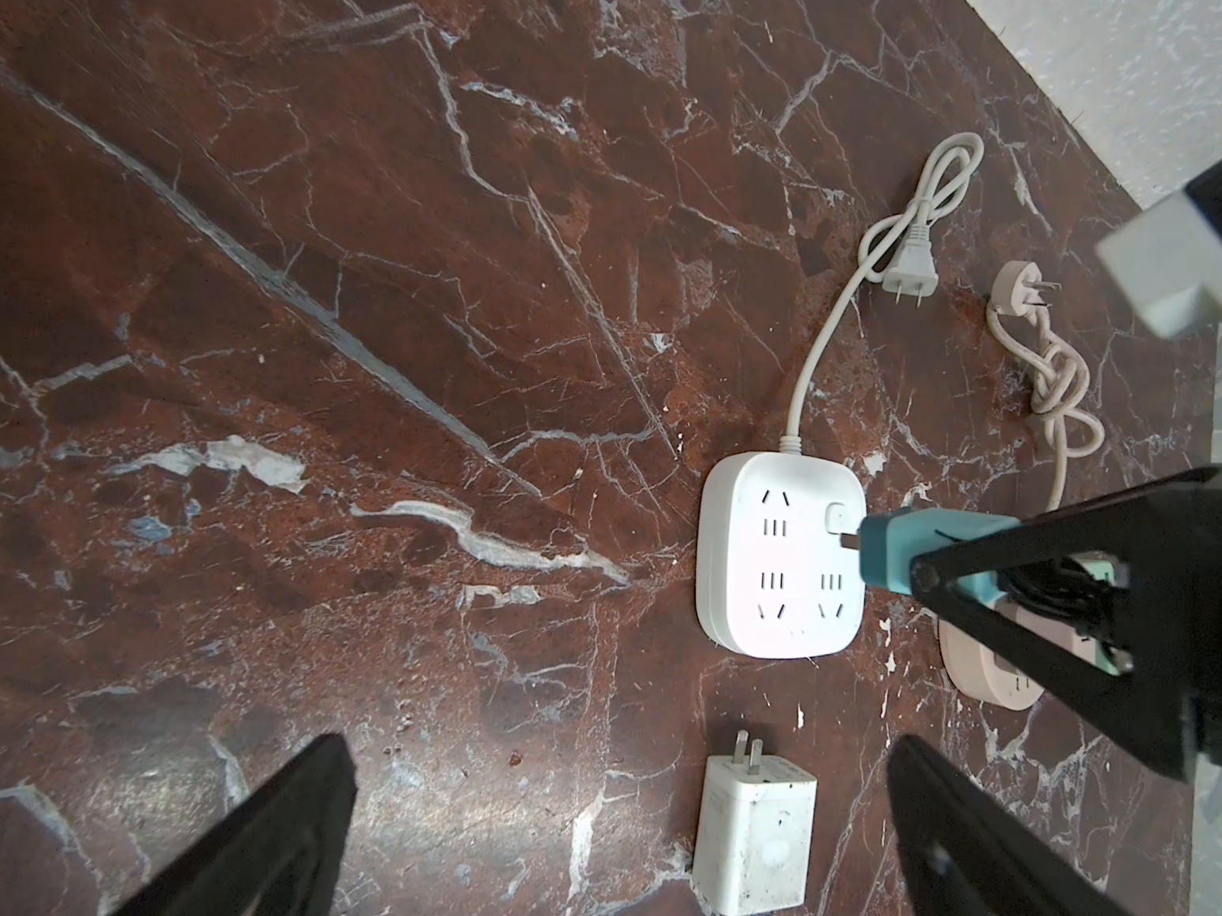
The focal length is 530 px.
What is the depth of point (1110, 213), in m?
0.527
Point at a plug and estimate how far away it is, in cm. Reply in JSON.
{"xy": [911, 266], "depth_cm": 34.3}
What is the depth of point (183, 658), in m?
0.184
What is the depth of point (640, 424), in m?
0.271
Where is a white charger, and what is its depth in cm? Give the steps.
Pixel: (749, 877)
Endpoints: (699, 819), (810, 833)
Size in the image = √((810 − 699)² + (833 − 819)²) = 112 px
Actual size ≈ 5.7 cm
Distance = focal length × actual size ÷ size in the image = 530 × 5.7 ÷ 112 = 27.0 cm
